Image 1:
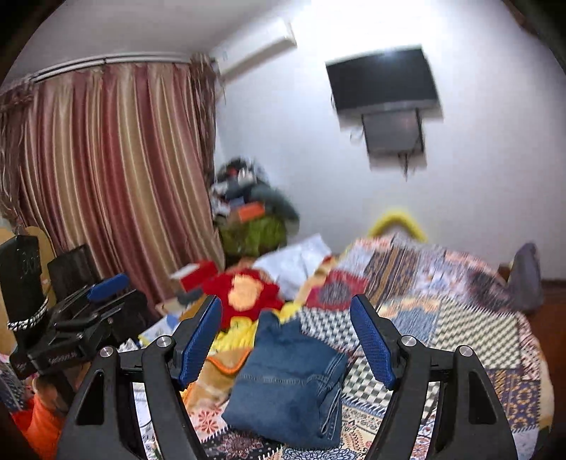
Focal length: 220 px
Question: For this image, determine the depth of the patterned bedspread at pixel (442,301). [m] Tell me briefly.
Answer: I'd estimate 0.47m.

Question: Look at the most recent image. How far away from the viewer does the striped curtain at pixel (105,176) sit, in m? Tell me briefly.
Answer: 1.22m from the camera.

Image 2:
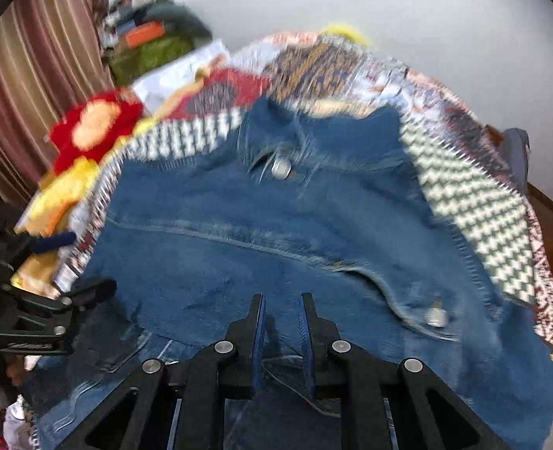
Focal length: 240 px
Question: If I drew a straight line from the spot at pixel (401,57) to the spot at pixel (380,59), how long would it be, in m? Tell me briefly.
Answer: That's roughly 0.75m.

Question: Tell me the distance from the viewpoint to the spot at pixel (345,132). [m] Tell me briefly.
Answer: Somewhere near 0.23m.

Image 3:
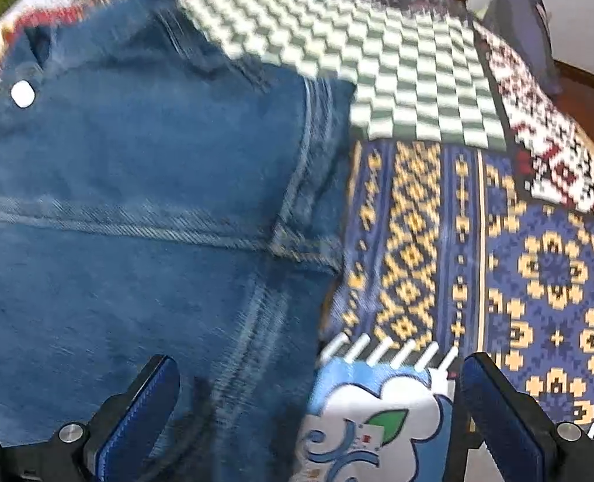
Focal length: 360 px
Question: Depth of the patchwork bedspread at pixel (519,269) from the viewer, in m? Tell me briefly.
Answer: About 0.15m from the camera.

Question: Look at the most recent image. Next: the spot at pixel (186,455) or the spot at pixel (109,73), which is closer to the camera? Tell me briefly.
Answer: I'd say the spot at pixel (186,455).

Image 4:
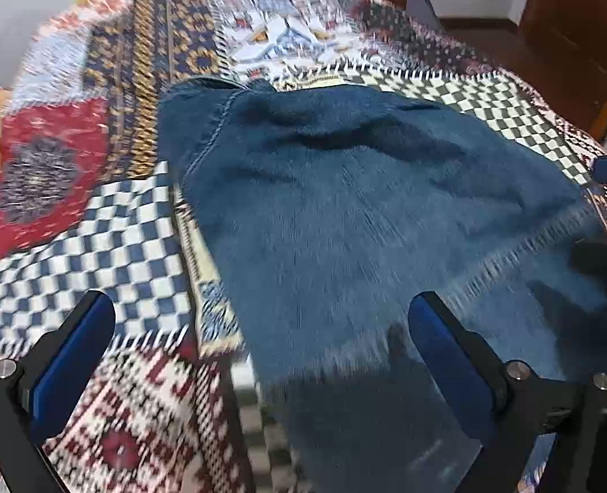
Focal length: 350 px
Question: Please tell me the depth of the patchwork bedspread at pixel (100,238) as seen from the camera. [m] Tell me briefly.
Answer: Maybe 0.24m.

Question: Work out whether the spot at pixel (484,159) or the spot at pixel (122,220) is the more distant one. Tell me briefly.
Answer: I think the spot at pixel (122,220).

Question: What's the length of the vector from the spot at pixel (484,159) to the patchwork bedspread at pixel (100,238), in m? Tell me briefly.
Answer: 0.27m

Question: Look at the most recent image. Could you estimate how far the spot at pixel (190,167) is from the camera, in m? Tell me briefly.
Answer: Depth: 0.20m.

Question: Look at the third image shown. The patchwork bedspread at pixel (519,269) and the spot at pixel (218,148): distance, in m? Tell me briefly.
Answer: They're about 0.16m apart.

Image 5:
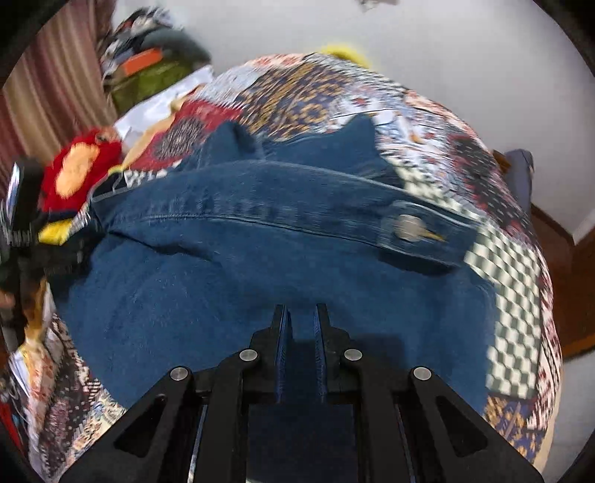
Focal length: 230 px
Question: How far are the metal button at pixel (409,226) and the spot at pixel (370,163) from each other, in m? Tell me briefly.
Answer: Roughly 0.06m in a straight line.

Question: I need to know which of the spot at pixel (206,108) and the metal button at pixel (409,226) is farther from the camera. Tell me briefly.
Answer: Looks like the spot at pixel (206,108).

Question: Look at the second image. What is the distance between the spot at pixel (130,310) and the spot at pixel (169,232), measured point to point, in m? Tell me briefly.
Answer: Looks like 0.09m.

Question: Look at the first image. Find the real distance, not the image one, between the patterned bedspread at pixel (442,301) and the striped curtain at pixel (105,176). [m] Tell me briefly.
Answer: About 2.10m.

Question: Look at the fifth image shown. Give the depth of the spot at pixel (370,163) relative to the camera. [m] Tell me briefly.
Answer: Around 0.17m.

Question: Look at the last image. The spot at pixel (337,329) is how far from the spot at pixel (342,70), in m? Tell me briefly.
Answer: 0.52m or so.

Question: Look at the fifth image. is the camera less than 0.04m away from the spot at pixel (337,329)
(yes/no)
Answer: no

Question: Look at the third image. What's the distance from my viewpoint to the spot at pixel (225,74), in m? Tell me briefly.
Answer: 0.20m.

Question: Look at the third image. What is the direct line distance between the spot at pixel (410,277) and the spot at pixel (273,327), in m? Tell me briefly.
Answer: Straight line: 0.07m.

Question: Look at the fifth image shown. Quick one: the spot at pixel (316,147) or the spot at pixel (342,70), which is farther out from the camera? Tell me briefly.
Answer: It would be the spot at pixel (342,70).

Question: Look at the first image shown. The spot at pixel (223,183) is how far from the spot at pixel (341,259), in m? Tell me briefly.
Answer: About 1.47m apart.

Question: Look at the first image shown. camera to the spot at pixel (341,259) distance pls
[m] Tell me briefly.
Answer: 0.84m, roughly.

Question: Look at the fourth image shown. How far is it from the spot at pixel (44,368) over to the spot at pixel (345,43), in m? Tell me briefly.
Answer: It's about 0.47m.

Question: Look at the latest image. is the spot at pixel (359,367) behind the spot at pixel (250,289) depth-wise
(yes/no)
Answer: no

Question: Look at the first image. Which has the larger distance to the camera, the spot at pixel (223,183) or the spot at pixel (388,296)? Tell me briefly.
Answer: The spot at pixel (223,183) is farther.

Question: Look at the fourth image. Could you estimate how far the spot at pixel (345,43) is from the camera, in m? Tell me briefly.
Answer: Its depth is about 0.40m.

